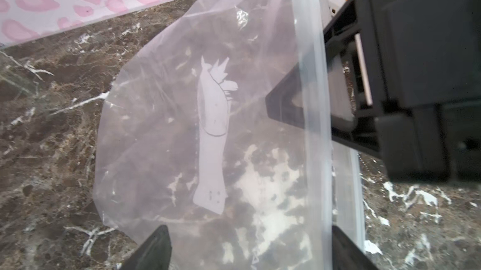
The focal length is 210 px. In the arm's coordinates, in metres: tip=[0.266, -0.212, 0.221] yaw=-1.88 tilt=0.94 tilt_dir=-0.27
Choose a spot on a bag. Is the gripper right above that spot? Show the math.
Bag: at (248, 243)
Where the gripper would land: (251, 234)
Error right in the picture ≈ -0.004 m
Error up in the picture ≈ -0.010 m
Picture right, in the arm's axes = (cos(yaw), sin(yaw)) = (cos(-1.88), sin(-1.88)) = (-0.304, -0.953)
Picture up, in the arm's axes = (-sin(yaw), cos(yaw)) = (0.953, -0.304)
Move = error right · picture right + error up · picture up = -0.004 · (-0.304, -0.953) + (-0.010) · (0.953, -0.304) = (-0.008, 0.007) m
Goal = tip + move = (0.266, -0.212) + (-0.008, 0.007) = (0.258, -0.205) m
Distance to move = √((-0.008)² + 0.007²) = 0.011 m
Lined up (within 0.02 m)? 0.011 < 0.02, so yes
